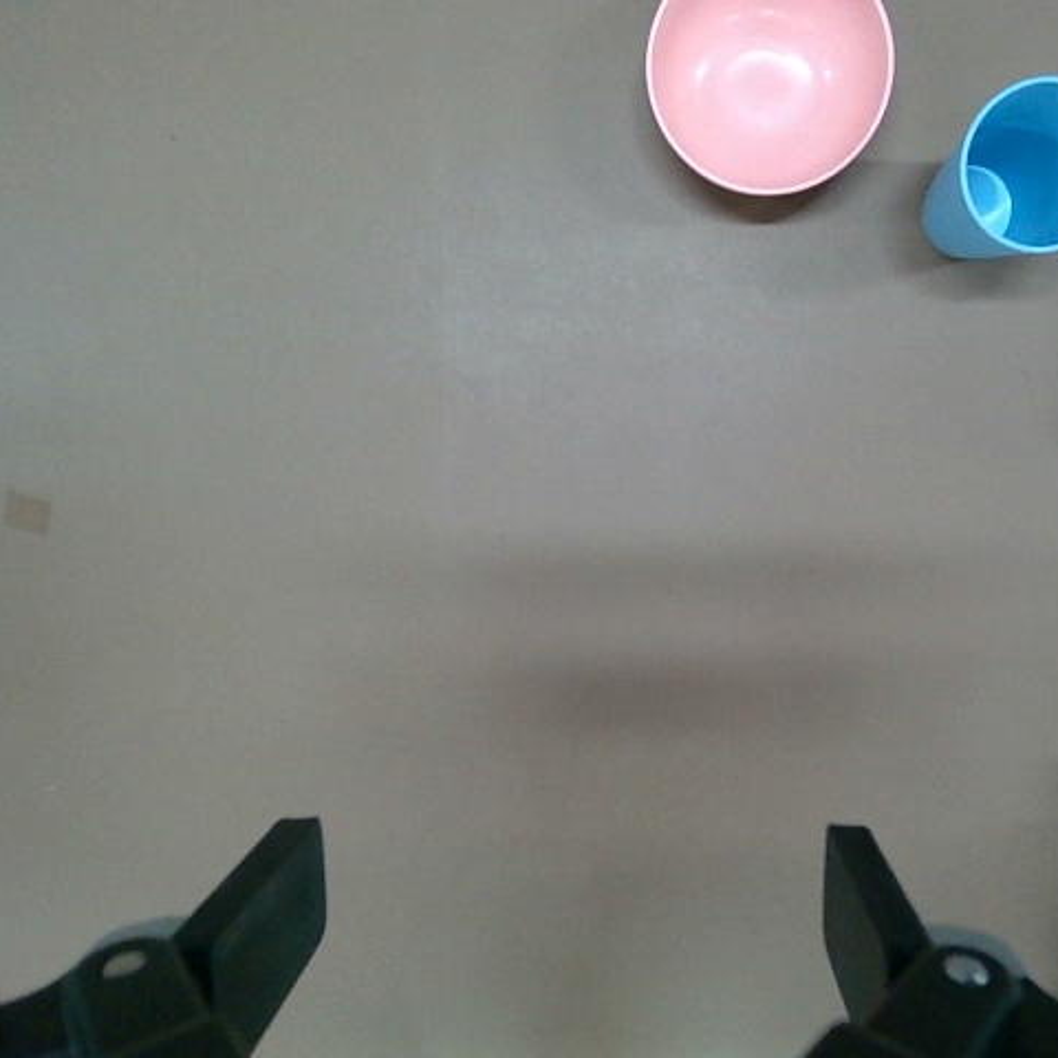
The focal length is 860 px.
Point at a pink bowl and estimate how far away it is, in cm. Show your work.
Location: (768, 89)
Edge pixels: (651, 98), (887, 98)
Size in pixels = 887 − 651 = 236 px
Actual size ≈ 13.0 cm
Distance = focal length × actual size ÷ size in pixels = 860 × 13.0 ÷ 236 = 47.4 cm
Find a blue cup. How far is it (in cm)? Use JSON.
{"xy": [1032, 181], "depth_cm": 48.7}
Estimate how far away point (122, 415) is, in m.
0.548
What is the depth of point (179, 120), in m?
0.520
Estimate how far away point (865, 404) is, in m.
0.540
